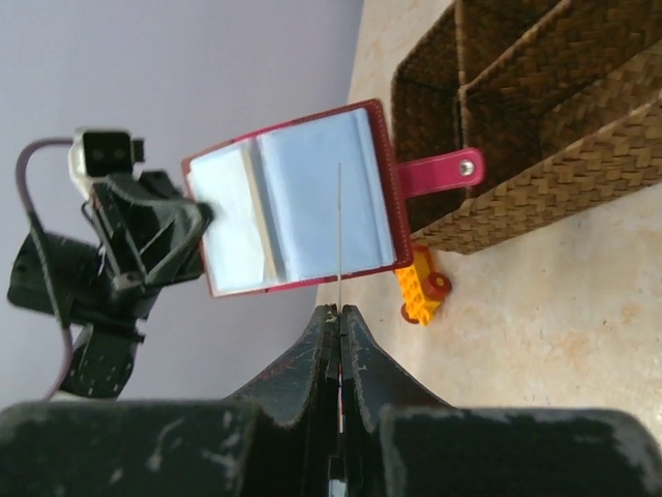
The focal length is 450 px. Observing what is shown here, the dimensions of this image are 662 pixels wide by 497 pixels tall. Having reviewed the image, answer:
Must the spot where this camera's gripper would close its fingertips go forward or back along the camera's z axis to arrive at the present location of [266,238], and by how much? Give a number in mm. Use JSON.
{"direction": "forward", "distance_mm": 138}

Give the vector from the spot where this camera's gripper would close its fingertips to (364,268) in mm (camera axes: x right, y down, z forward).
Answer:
(17, -10, 113)

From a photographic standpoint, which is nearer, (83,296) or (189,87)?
(83,296)

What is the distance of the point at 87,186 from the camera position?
38.6 cm

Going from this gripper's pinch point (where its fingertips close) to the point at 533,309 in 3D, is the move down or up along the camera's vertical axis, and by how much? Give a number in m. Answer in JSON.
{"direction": "down", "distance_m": 0.026}

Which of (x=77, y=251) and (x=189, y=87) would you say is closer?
(x=77, y=251)

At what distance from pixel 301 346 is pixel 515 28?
39.4cm

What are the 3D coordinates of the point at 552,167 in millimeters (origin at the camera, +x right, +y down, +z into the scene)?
(131, -48, 257)

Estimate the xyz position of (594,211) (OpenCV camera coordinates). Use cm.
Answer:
(18.6, -2.6, 30.6)

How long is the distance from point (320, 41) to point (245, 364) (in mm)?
623

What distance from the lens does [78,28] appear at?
2.345 ft

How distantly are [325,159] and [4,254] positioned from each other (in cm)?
66.4

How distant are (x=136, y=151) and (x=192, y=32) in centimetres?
45.3

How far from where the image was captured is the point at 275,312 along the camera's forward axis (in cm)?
85.3

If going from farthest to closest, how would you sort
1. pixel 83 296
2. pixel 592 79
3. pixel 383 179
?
pixel 83 296 > pixel 592 79 > pixel 383 179

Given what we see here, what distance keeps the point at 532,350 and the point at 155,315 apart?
637 mm

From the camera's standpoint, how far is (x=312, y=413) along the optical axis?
0.064m

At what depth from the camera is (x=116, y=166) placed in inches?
15.93

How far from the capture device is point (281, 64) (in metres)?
0.825

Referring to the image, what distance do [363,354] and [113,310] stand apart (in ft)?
1.264

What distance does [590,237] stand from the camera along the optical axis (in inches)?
12.09

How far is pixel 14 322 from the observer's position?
0.713m

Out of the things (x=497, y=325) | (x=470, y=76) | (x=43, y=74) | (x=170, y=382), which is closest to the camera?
(x=470, y=76)

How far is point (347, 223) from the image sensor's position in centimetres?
26.5

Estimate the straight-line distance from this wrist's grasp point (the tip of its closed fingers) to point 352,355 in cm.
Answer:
5.1

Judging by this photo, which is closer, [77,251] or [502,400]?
[502,400]

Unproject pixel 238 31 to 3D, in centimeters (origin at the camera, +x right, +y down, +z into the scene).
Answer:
(-16.3, -38.2, 79.6)
